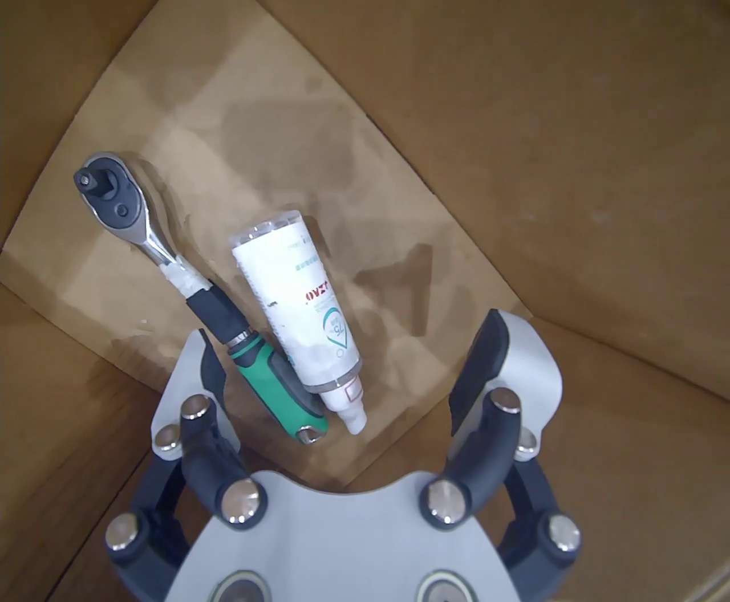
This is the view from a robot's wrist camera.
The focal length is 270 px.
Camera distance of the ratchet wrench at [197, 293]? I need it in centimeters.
Depth: 14.7 centimeters.
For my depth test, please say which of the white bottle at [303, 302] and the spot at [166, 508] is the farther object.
The farther one is the white bottle at [303, 302].
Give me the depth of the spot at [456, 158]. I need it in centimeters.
12.4 centimeters, roughly.
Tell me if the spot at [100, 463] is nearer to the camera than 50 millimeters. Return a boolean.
false
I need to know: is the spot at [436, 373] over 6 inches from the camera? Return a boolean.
true
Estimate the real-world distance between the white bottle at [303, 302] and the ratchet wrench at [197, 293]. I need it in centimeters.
Estimated: 5.8 centimeters.
